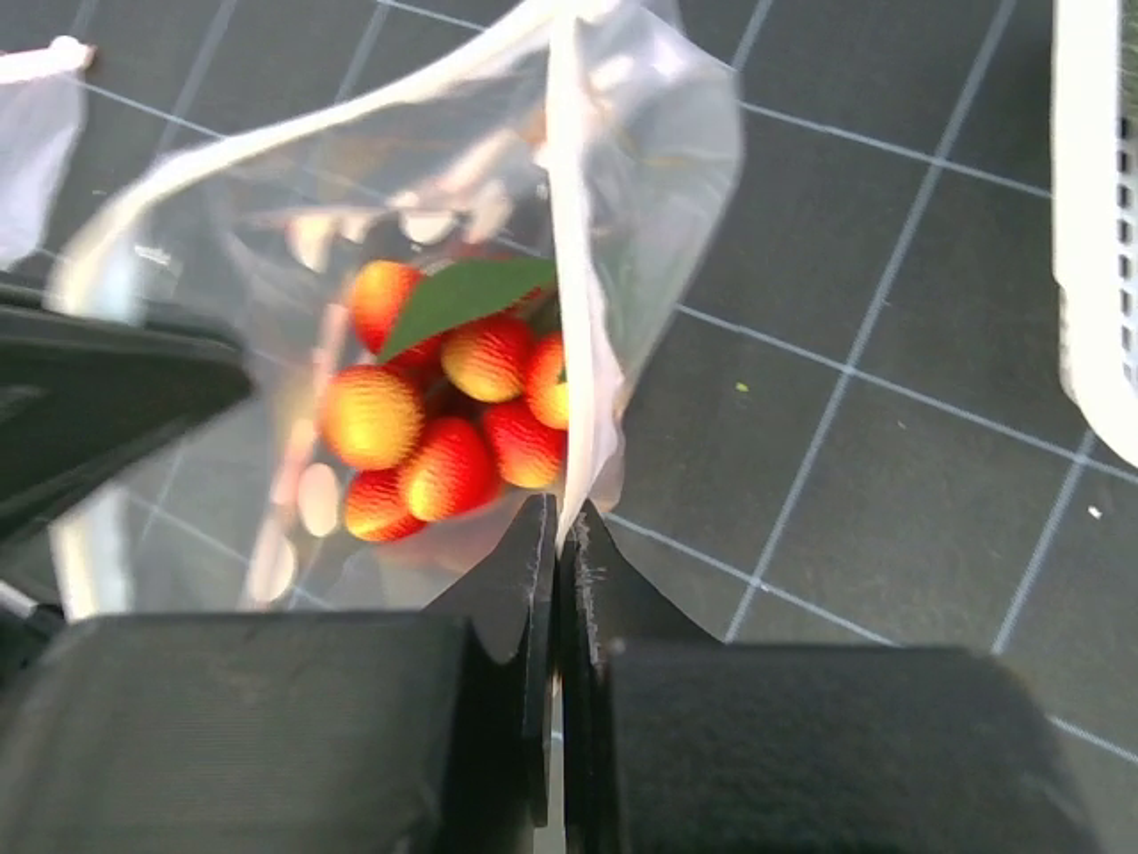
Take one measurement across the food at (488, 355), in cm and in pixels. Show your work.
Actual span ≈ 3.2 cm
Opposite edges: (442, 346), (526, 364)
Span in pixels = √((526 - 442)² + (364 - 346)²) = 86 px
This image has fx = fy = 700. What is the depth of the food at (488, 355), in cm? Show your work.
Distance = focal length × actual span / span in pixels = 700 × 3.2 / 86 = 26.0 cm
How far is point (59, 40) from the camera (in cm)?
44.2
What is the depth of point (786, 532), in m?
0.323
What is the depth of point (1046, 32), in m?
0.320
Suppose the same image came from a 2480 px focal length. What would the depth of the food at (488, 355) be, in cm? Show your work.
Distance = focal length × actual span / span in pixels = 2480 × 3.2 / 86 = 92.3 cm
